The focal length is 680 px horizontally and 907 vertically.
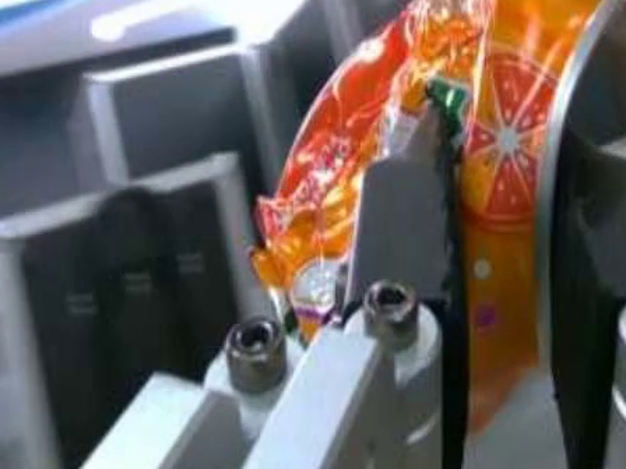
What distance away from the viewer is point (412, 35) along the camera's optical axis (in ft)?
0.461

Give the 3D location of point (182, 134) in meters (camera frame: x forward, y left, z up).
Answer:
(3.508, 0.626, 0.379)

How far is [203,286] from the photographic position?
157.4 centimetres

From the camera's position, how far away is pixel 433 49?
0.434 feet

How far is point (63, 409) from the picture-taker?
145.5 centimetres

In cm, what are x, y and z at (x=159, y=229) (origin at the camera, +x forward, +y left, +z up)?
(154.6, 31.9, 1.2)

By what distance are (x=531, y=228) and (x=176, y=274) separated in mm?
1479

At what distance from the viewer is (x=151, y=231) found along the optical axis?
153.7cm

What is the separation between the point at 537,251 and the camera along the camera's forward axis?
0.110 metres

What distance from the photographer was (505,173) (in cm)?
11.3

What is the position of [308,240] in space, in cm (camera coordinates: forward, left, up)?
(14.9, 0.0, -0.1)

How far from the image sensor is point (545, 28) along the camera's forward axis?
11.3 centimetres

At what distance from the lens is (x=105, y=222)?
150.4cm
